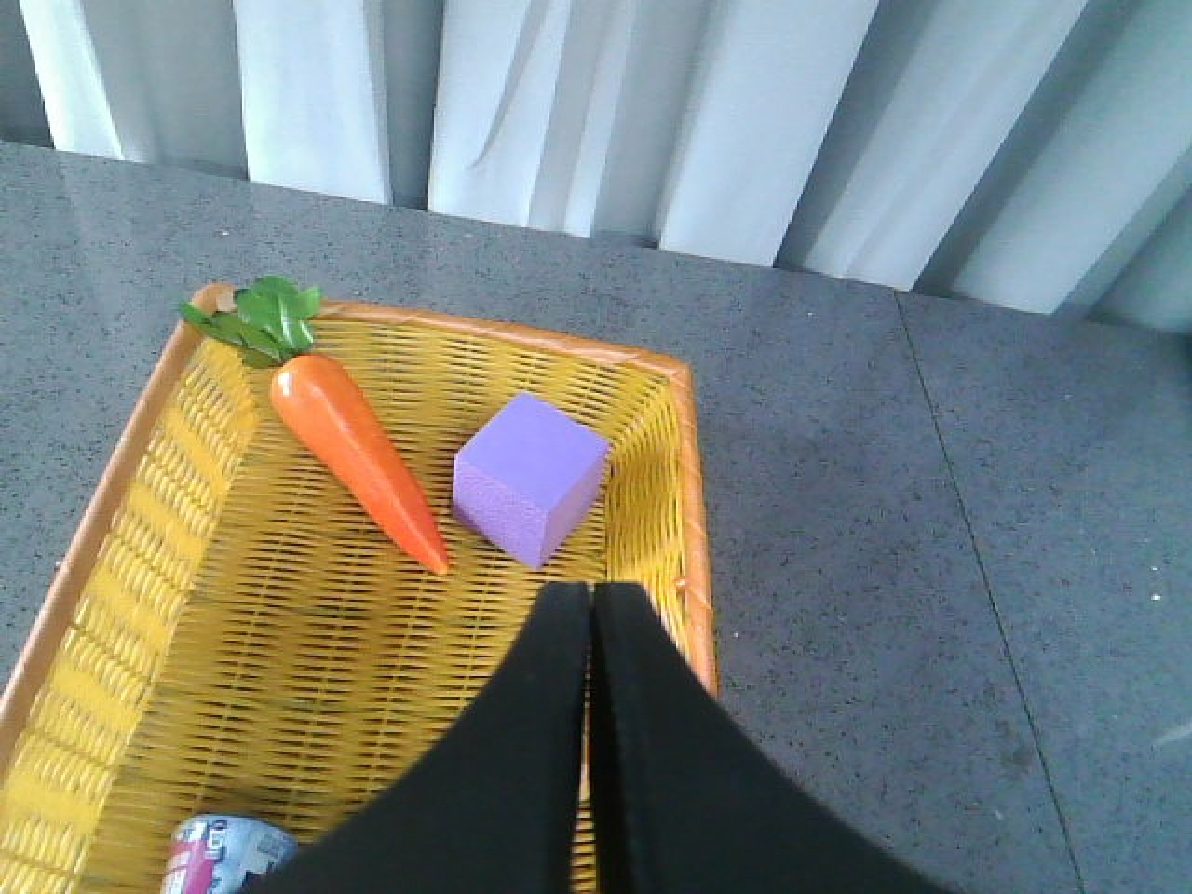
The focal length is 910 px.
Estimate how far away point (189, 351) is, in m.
0.481
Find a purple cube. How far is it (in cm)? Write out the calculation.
Position in the image: (531, 466)
Opposite edges: (487, 536), (567, 415)
Apparent size = √((567 - 487)² + (536 - 415)²) = 145 px
Physical size ≈ 8.0 cm
Depth = focal length · physical size / apparent size = 910 · 8.0 / 145 = 50.2 cm
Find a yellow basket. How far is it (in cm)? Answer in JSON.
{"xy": [237, 652], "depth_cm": 44.7}
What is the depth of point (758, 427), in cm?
63.0
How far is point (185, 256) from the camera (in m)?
0.618
